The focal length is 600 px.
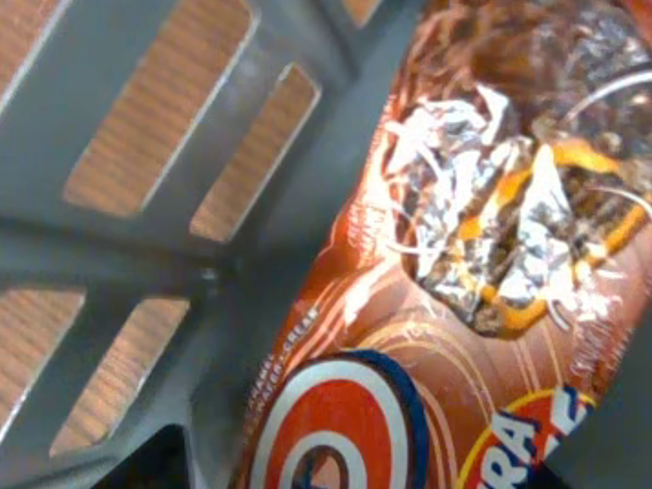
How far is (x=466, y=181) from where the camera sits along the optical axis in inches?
3.37

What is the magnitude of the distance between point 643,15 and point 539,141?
26mm

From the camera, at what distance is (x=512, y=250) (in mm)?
82

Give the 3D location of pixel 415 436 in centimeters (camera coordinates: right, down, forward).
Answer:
(1.2, 2.6, 8.1)

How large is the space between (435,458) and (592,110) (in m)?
0.053

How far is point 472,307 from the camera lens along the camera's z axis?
3.05 inches

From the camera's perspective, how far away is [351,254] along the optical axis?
8.7cm

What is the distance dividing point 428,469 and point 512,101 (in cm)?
5.3

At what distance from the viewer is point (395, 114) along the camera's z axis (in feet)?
0.279

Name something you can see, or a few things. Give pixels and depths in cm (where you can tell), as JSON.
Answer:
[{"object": "red-brown snack packet", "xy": [514, 232], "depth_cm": 8.2}, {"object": "grey basket", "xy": [21, 267]}]

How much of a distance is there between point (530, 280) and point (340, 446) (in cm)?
3.5

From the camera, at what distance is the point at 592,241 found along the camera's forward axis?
0.263ft

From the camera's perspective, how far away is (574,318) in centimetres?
7.9

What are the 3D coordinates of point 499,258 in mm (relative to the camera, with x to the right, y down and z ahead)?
(24, 2, 82)

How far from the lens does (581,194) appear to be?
82mm
